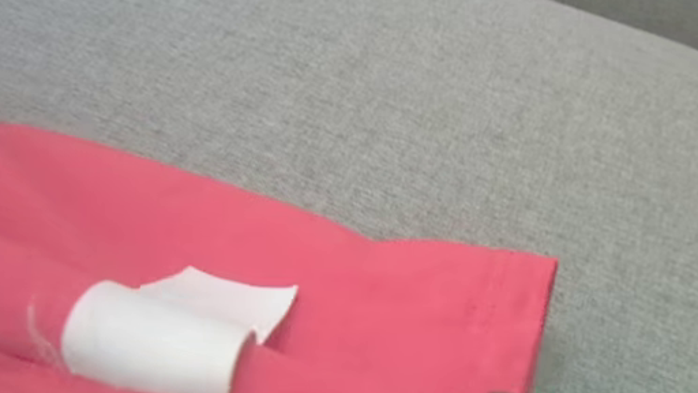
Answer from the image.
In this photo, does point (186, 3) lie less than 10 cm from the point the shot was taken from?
no

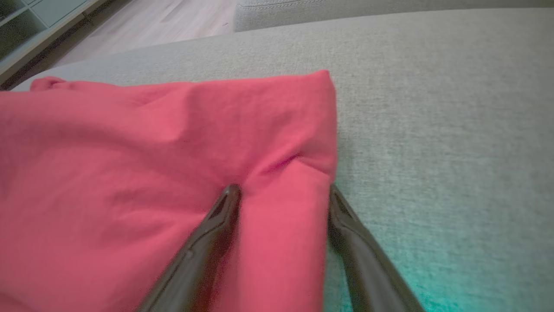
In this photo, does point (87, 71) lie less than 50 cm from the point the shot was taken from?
yes

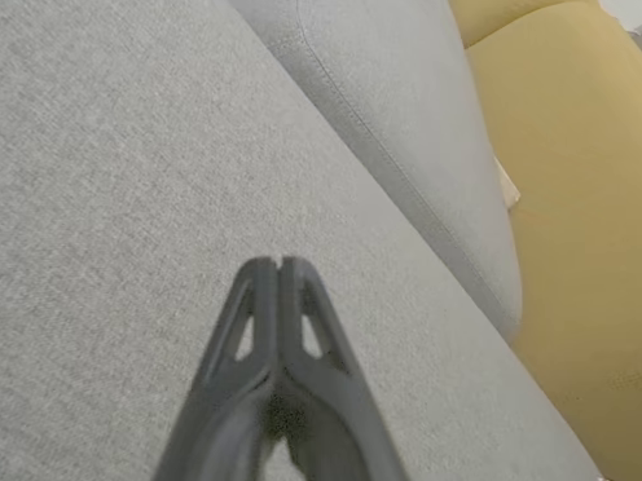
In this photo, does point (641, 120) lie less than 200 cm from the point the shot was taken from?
yes

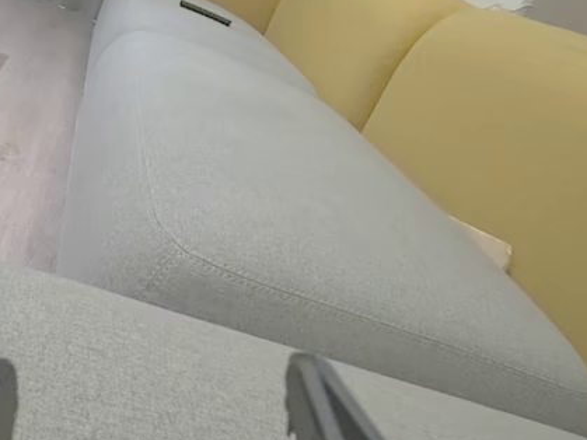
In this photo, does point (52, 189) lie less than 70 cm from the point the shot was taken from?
no

